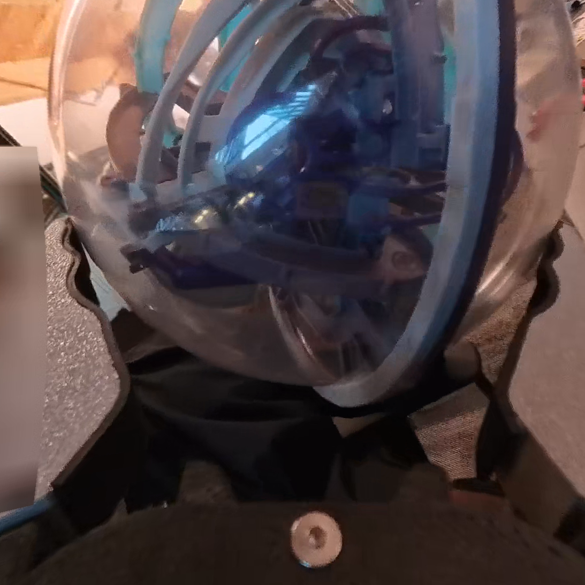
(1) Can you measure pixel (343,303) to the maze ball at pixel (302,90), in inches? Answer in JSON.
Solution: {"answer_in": 1.9}
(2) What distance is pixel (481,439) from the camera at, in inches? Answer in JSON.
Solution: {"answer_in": 3.2}
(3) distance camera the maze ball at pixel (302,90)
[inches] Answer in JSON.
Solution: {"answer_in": 3.4}
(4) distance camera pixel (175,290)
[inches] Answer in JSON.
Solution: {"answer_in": 4.2}
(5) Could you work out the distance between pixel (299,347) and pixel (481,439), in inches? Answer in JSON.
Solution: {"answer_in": 1.7}
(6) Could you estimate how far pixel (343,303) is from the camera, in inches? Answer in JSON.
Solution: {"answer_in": 3.9}
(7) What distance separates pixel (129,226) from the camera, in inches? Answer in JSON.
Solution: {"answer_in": 4.2}
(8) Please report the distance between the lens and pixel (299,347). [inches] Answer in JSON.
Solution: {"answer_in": 4.2}
